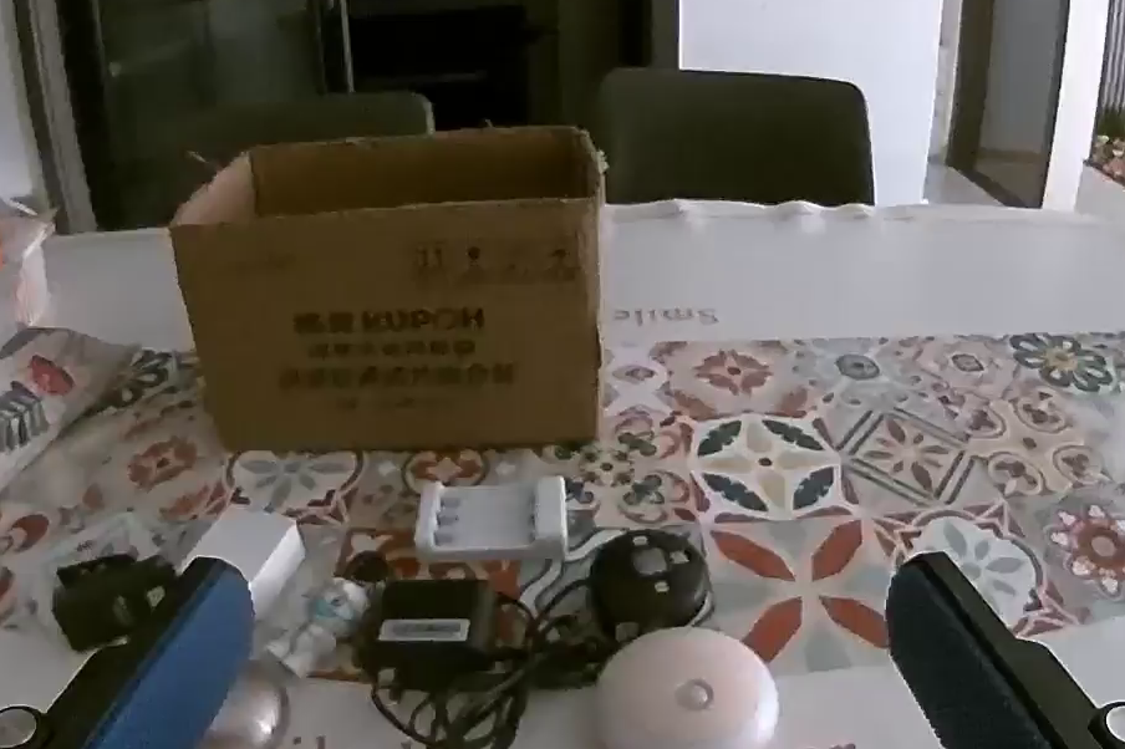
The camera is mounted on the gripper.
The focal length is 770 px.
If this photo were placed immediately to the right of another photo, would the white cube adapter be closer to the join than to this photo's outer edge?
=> yes
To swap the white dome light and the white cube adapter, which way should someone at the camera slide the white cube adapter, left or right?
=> right
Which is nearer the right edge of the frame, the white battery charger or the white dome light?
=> the white dome light
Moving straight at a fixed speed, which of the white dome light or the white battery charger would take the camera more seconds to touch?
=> the white battery charger
